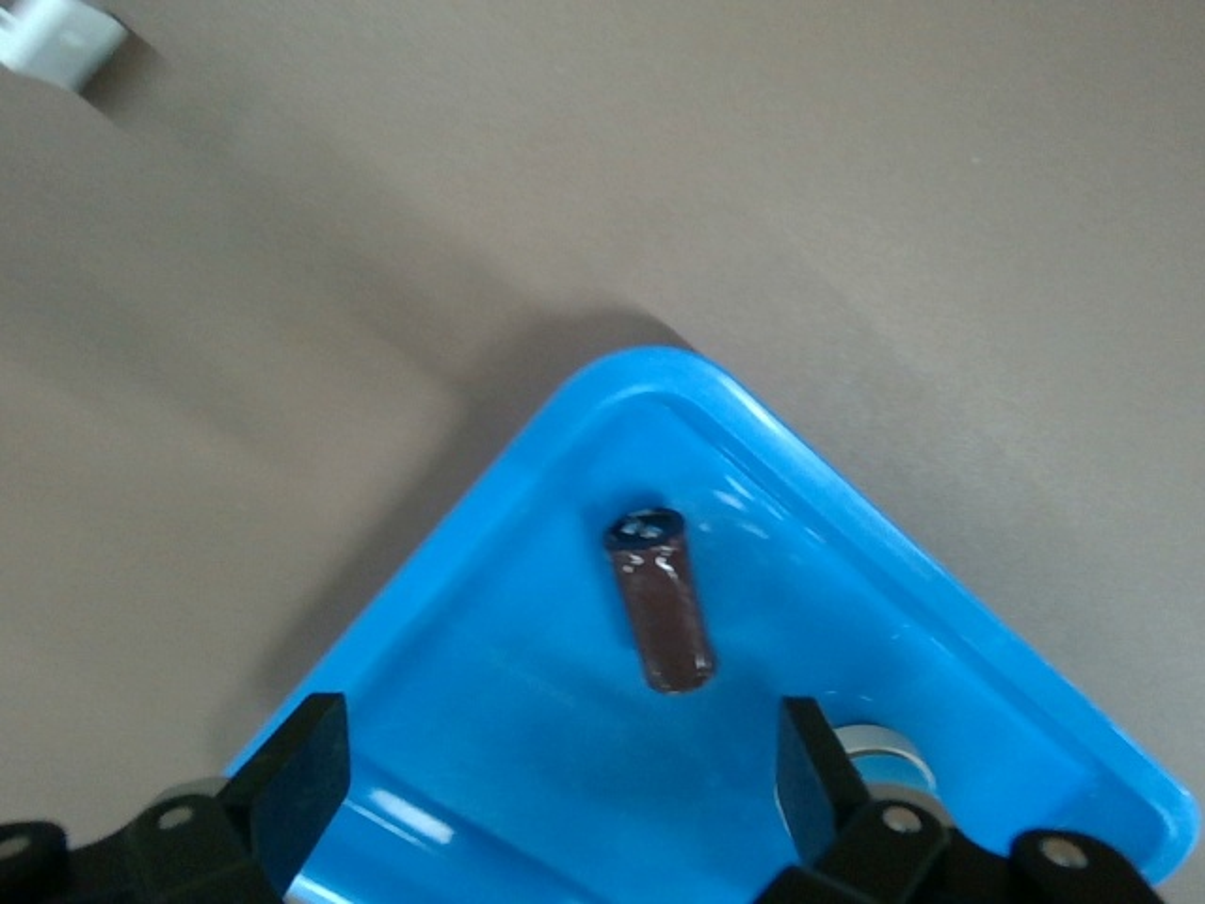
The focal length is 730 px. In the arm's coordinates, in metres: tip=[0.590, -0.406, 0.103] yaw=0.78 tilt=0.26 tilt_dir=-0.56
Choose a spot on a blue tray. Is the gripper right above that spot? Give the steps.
Blue tray: at (524, 773)
Spot straight below the gripper: (561, 534)
Offset right in the picture ≈ -0.020 m
Offset up in the picture ≈ -0.111 m
Picture right, in the arm's axes = (cos(yaw), sin(yaw)) = (cos(0.78), sin(0.78)) = (0.711, 0.703)
Picture up, in the arm's axes = (-sin(yaw), cos(yaw)) = (-0.703, 0.711)
Move = offset right × picture right + offset up × picture up = -0.020 × (0.711, 0.703) + (-0.111) × (-0.703, 0.711) = (0.064, -0.093) m
Goal = tip + move = (0.590, -0.406) + (0.064, -0.093) = (0.654, -0.499) m
Length of the move = √(0.064² + (-0.093)²) = 0.113 m
Lined up (within 0.02 m)? 0.113 ≥ 0.02, so no
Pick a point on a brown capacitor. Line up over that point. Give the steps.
Brown capacitor: at (646, 541)
Spot straight below the gripper: (561, 534)
Offset right in the picture ≈ 0.028 m
Offset up in the picture ≈ 0.006 m
Picture right, in the arm's axes = (cos(yaw), sin(yaw)) = (cos(0.78), sin(0.78)) = (0.711, 0.703)
Picture up, in the arm's axes = (-sin(yaw), cos(yaw)) = (-0.703, 0.711)
Move = offset right × picture right + offset up × picture up = 0.028 × (0.711, 0.703) + 0.006 × (-0.703, 0.711) = (0.016, 0.024) m
Goal = tip + move = (0.590, -0.406) + (0.016, 0.024) = (0.606, -0.382) m
Length of the move = √(0.016² + 0.024²) = 0.029 m
Lined up before the move (within 0.02 m)? 0.029 ≥ 0.02, so no
